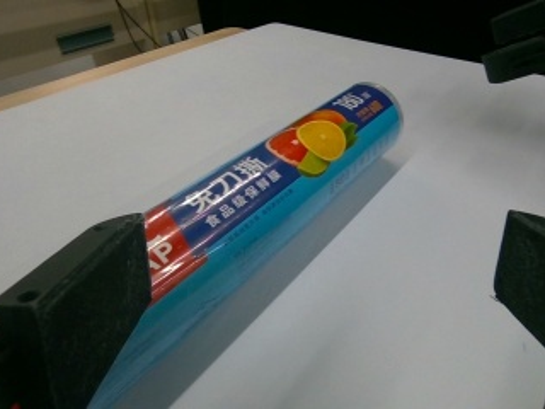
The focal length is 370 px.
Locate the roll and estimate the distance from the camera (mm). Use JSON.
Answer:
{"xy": [263, 195], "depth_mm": 189}

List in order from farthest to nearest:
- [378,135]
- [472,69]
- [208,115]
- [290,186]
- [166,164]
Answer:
[472,69] → [208,115] → [166,164] → [378,135] → [290,186]

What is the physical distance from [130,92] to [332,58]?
25.5cm

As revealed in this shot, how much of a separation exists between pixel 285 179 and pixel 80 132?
248 millimetres

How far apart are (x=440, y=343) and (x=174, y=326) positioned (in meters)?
0.126

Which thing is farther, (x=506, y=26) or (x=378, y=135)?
(x=506, y=26)

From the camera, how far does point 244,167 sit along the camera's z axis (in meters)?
0.197

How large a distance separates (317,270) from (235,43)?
0.431 meters

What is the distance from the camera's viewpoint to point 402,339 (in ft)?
0.590

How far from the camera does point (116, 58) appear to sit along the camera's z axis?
1421 mm

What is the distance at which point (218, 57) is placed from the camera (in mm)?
498

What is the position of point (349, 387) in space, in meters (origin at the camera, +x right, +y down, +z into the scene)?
(0.035, 0.082, 0.164)

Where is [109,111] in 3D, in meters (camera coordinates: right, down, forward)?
(-0.166, -0.095, 0.382)

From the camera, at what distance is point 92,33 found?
1.336 m

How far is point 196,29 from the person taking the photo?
1.609m

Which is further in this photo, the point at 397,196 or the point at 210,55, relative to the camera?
the point at 210,55

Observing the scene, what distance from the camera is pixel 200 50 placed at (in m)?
0.521

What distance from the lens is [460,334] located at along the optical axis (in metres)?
0.180
